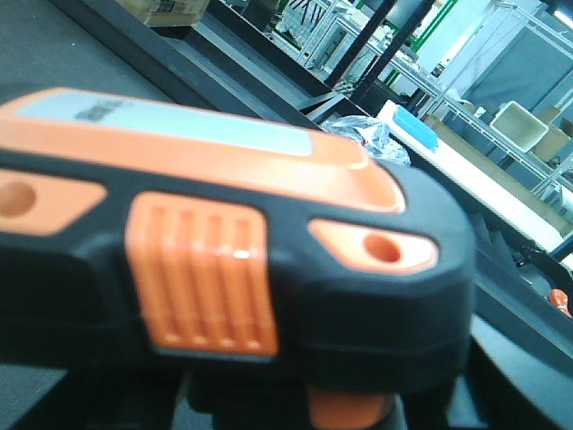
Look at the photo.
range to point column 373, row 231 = 7 centimetres.
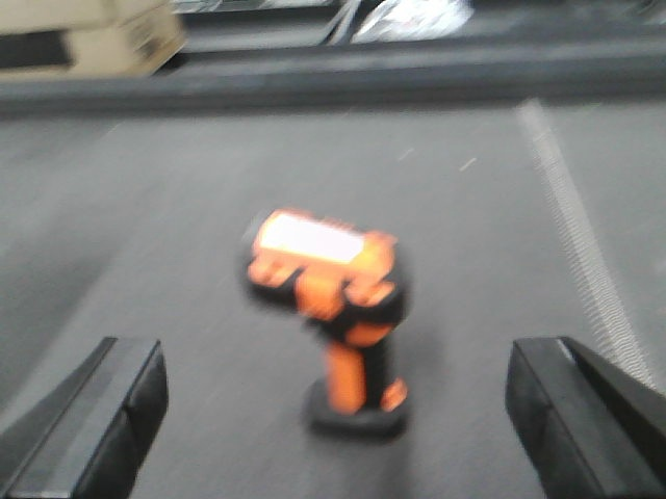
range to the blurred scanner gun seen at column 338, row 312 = 29 centimetres.
